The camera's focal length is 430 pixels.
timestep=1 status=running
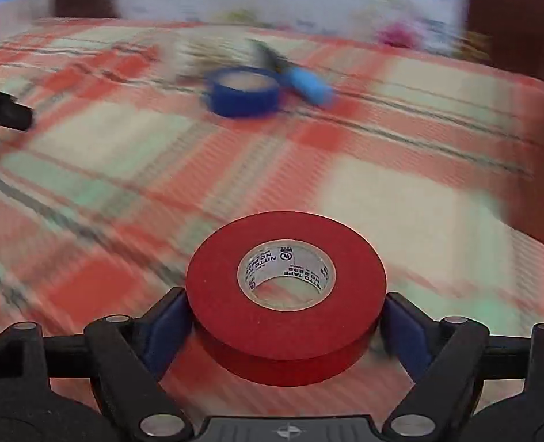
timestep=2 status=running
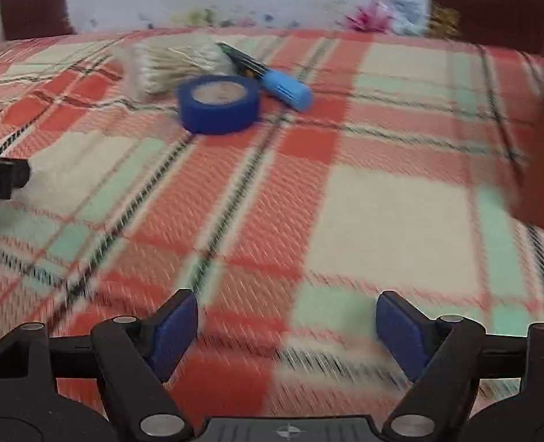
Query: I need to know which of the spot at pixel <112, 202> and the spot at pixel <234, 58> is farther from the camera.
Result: the spot at pixel <234, 58>
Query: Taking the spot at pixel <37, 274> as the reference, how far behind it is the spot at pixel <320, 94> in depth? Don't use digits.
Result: one hundred twenty-one millimetres
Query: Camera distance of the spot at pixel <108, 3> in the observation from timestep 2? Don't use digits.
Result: four hundred eighty-one millimetres
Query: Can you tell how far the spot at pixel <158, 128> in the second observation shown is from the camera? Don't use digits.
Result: two hundred seventy-one millimetres
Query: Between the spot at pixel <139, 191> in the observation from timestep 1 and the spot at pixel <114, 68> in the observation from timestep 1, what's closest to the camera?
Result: the spot at pixel <139, 191> in the observation from timestep 1
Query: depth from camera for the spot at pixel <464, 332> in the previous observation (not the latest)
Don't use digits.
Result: eighty-five millimetres
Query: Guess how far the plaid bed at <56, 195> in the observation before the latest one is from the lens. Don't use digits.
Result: two hundred fourteen millimetres
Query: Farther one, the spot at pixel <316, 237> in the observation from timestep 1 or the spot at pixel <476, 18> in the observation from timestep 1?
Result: the spot at pixel <476, 18> in the observation from timestep 1
